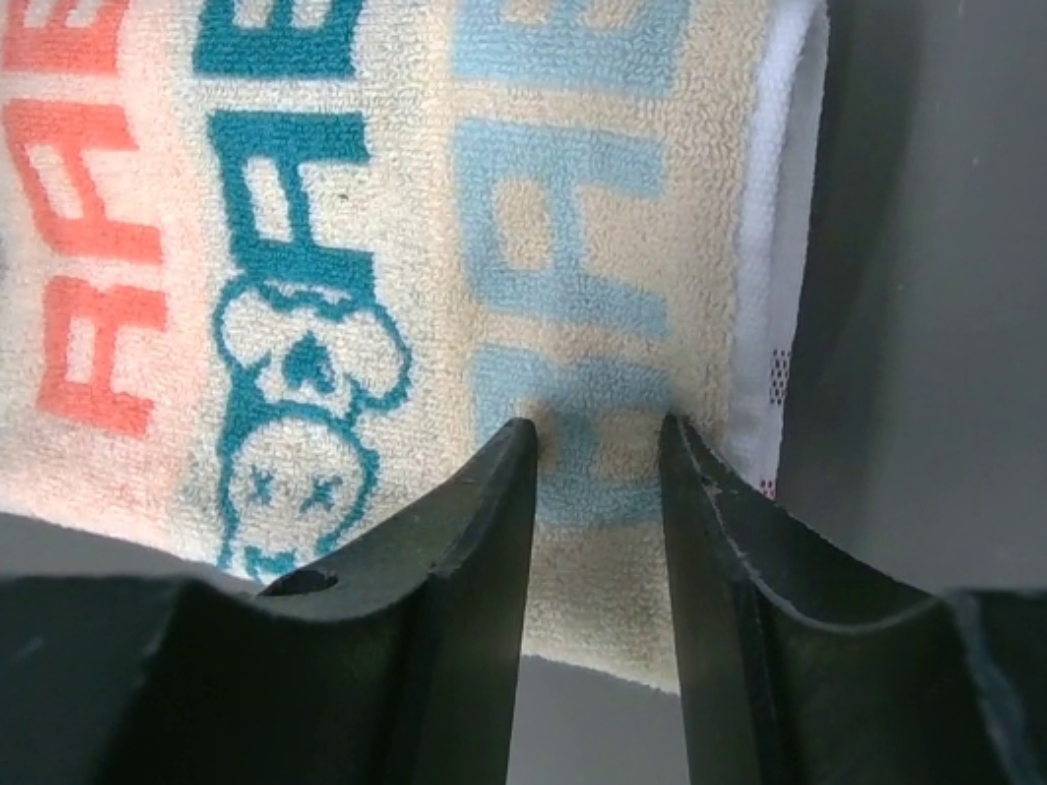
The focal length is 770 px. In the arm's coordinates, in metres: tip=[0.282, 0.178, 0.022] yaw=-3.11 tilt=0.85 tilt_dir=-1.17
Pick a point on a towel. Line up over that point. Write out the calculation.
Towel: pixel (327, 225)
Going straight down, the gripper lands at: (598, 435)
Error right in the image ~ -0.055 m
Error up in the image ~ 0.041 m
Image right, in the arm's axes = (cos(yaw), sin(yaw)) = (cos(-3.11), sin(-3.11)) = (-1.000, -0.032)
Image up, in the arm's axes = (-sin(yaw), cos(yaw)) = (0.032, -1.000)
Move = error right * image right + error up * image up = -0.055 * (-1.000, -0.032) + 0.041 * (0.032, -1.000) = (0.056, -0.039) m
Goal = tip + move = (0.282, 0.178) + (0.056, -0.039) = (0.338, 0.139) m
Length of the move = sqrt(0.056**2 + (-0.039)**2) = 0.068 m
Lined up already (within 0.02 m)? 0.068 >= 0.02, so no
